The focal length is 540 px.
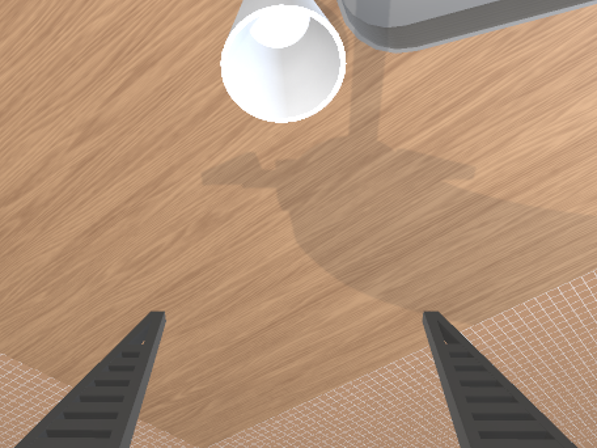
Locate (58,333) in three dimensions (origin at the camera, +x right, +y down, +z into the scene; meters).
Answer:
(-0.246, 0.112, 0.549)

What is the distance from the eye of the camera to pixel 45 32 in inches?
13.62

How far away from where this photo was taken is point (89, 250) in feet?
1.562

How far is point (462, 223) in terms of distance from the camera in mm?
486

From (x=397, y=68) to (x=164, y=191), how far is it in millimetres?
204

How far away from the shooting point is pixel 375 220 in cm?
47.7

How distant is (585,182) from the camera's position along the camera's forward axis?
465 mm

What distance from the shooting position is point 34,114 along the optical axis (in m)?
0.384

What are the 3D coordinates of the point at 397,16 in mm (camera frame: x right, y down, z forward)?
(64, -135, 354)

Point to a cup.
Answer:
(282, 54)

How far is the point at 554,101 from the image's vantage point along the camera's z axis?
1.345ft

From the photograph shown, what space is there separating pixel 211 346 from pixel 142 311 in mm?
89

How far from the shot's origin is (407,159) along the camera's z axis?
0.435 meters

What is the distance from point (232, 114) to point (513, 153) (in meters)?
0.226
